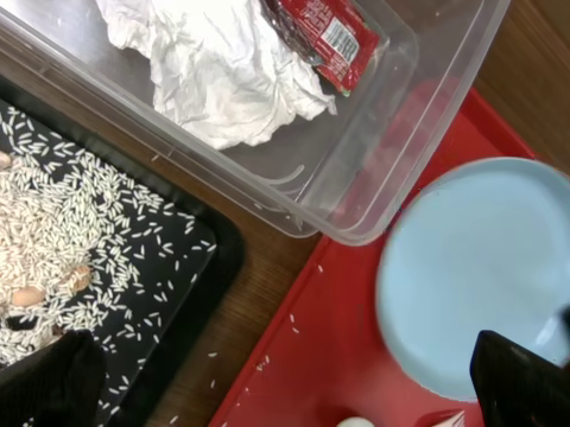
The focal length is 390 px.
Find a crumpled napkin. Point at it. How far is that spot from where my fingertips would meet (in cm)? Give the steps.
Where the fingertips would meet: at (284, 351), depth ≈ 9.5 cm
Crumpled napkin: at (215, 71), depth ≈ 24.2 cm
Forward = object depth - fingertip depth = 24.2 - 9.5 = 14.7 cm
Right of the fingertips ≈ -4.5 cm
Down from the fingertips ≈ -12.4 cm
Straight-line distance = √(forward² + right² + down²) = √(14.7² + (-4.5)² + (-12.4)²) = 19.8 cm
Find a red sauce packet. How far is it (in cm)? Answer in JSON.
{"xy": [322, 29], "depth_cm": 26.3}
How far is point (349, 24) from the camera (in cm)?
27.1
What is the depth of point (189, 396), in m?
0.270
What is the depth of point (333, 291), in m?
0.301
